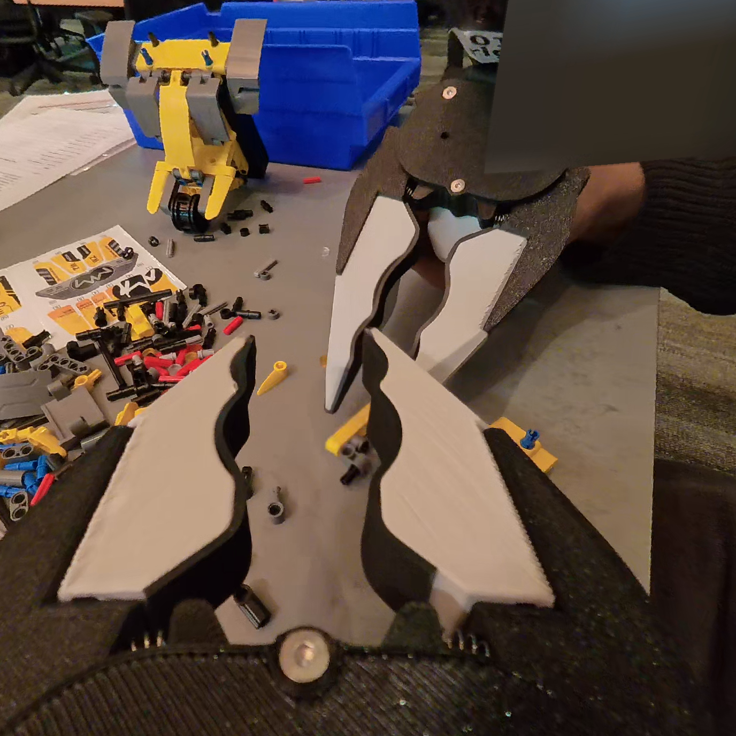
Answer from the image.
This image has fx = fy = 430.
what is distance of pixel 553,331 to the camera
28.0 cm.

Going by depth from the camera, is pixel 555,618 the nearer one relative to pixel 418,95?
Yes.

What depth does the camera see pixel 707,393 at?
124.1 cm.

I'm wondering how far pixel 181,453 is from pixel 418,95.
19.3 cm.

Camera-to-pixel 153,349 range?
25.3 cm.

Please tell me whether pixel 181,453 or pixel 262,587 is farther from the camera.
Pixel 262,587.

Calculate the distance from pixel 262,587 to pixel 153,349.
16.1 cm.

